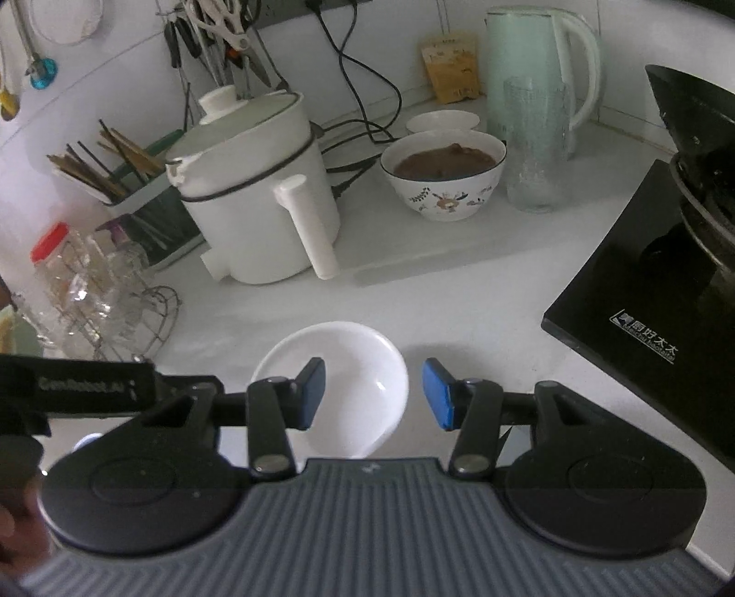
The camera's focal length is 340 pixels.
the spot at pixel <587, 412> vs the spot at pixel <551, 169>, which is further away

spot at pixel <551, 169>

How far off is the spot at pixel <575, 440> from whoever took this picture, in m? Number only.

0.055

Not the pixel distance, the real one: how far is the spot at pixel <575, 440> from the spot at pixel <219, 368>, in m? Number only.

0.331

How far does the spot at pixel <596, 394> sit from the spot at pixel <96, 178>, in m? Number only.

0.642

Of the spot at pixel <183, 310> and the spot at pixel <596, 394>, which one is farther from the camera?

spot at pixel <183, 310>

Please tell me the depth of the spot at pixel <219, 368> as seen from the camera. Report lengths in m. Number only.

0.314

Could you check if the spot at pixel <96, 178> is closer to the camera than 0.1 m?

no

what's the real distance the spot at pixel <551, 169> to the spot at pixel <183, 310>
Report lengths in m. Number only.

0.494

